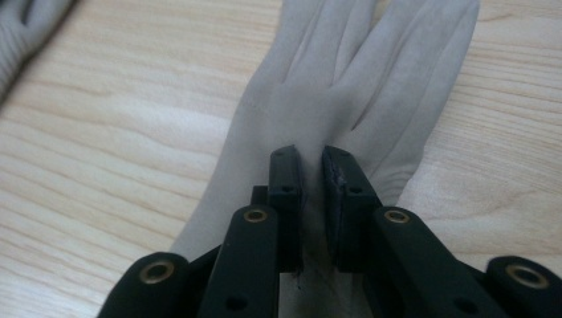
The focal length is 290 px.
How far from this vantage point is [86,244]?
11.3 cm

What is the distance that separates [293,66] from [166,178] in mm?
71

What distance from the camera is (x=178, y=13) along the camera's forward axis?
15.9cm

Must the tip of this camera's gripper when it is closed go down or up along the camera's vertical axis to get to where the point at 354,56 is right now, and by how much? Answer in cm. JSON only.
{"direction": "up", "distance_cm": 4.8}

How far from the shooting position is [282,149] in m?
0.10

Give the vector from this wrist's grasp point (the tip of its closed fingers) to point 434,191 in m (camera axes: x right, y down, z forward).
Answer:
(0.053, 0.007, 0.003)

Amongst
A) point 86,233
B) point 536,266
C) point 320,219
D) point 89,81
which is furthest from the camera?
point 89,81

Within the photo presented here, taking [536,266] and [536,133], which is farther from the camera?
[536,133]

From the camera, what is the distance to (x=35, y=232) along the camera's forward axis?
11.6cm

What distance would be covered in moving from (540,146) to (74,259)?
0.641 ft

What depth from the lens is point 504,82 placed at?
13.4 centimetres

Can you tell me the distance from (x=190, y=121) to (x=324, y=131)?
66 mm

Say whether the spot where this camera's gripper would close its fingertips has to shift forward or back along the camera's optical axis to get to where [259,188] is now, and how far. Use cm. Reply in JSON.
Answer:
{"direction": "back", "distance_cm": 2.6}

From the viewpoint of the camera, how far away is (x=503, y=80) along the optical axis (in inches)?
5.29

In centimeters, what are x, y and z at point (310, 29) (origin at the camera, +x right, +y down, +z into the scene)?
(1.4, -5.8, 12.9)

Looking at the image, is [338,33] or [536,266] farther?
[338,33]

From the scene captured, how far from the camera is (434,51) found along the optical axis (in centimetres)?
11.1

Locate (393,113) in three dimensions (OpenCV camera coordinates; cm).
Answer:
(3.9, -1.6, 10.0)

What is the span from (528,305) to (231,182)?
79 mm

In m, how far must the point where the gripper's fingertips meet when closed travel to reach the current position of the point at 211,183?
0.04

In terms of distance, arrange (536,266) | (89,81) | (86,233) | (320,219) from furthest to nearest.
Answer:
(89,81)
(86,233)
(320,219)
(536,266)

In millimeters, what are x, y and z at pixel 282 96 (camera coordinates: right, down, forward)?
(1, -24, 111)

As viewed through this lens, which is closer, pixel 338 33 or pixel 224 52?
pixel 338 33

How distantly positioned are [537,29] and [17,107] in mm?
261

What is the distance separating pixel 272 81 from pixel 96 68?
0.318ft

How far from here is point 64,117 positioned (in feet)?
0.45

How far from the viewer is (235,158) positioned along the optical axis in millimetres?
102
